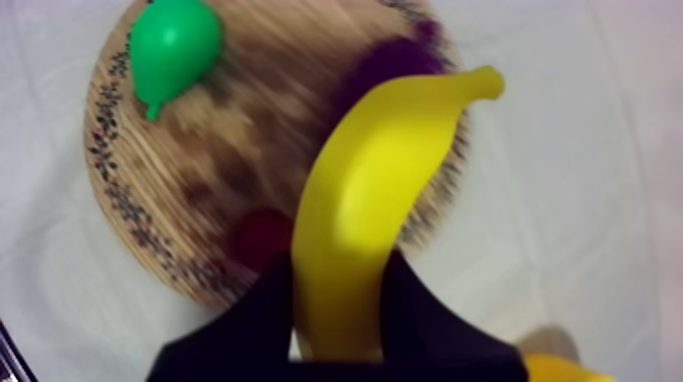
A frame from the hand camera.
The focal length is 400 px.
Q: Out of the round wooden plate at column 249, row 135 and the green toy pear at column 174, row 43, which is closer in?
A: green toy pear
